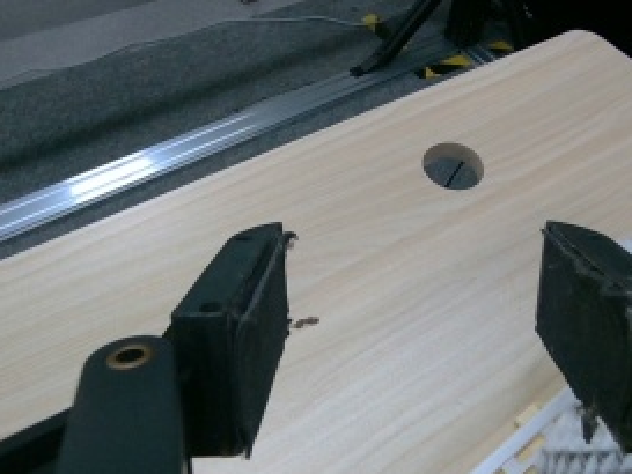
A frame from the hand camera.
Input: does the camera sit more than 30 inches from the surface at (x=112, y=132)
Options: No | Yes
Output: Yes
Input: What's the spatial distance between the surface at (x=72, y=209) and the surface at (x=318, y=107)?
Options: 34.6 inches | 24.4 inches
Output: 24.4 inches
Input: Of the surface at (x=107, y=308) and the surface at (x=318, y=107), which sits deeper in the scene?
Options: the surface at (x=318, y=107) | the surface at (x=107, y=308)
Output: the surface at (x=318, y=107)
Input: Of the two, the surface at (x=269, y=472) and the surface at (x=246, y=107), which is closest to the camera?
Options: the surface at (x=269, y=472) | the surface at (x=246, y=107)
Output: the surface at (x=269, y=472)
